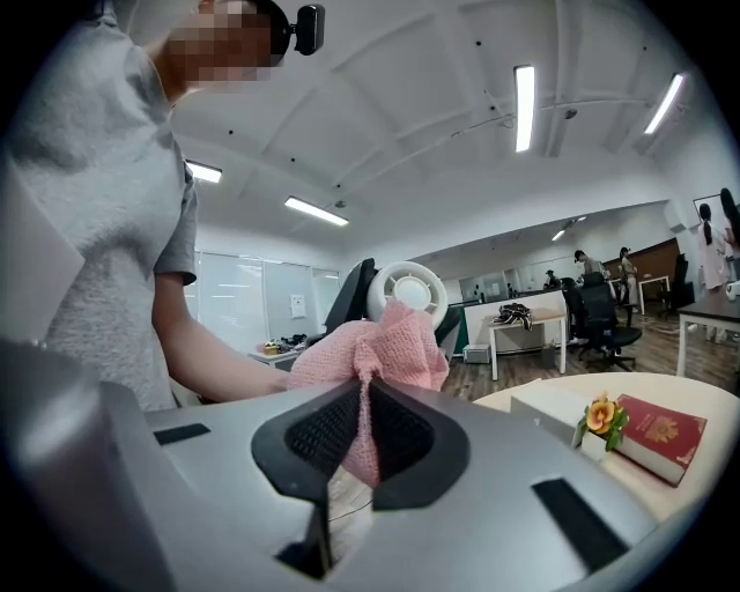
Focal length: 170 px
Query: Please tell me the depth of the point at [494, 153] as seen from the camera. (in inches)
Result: 89.8 inches.
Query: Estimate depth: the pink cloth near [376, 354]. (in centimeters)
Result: Maybe 9.8 centimeters.
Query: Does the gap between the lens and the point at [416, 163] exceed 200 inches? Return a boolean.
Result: False
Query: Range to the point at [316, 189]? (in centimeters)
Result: Roughly 299.2 centimeters from the viewpoint.
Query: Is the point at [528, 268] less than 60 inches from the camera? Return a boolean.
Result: False
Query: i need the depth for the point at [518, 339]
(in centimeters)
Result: Estimated at 229.7 centimeters.
